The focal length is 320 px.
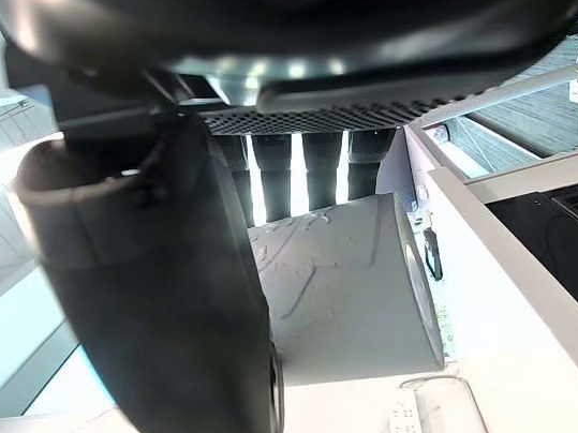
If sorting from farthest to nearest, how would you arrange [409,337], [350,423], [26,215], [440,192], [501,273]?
[350,423] > [440,192] > [501,273] > [409,337] > [26,215]

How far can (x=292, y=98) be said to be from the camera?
0.061m

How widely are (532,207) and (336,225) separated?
52.9 cm

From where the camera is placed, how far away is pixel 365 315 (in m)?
0.101

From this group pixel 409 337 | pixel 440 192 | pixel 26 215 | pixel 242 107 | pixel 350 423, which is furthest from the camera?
pixel 350 423

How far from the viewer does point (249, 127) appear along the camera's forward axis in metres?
0.090

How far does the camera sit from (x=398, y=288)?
0.100 m

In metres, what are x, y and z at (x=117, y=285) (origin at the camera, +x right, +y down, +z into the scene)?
(-0.026, 0.011, 0.050)

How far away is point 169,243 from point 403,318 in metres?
0.078

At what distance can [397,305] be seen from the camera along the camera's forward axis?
100 millimetres

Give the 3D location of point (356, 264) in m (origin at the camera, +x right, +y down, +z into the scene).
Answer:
(0.022, 0.016, 0.107)

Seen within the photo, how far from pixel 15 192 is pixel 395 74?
0.200ft

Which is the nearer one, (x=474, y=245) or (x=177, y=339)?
(x=177, y=339)

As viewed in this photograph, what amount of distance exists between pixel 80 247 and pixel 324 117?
5.4 centimetres

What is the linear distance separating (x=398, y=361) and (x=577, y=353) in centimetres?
27.6

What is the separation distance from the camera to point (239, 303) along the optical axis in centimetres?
6.2

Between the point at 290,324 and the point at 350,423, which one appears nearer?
the point at 290,324

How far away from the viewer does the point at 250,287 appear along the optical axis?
0.214ft

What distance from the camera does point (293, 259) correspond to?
0.376 feet

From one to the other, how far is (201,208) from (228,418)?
0.042 meters

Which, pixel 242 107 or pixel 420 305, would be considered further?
pixel 420 305

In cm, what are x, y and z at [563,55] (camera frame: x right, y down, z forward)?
(105.2, -61.9, 122.6)

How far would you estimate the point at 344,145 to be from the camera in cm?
13.7
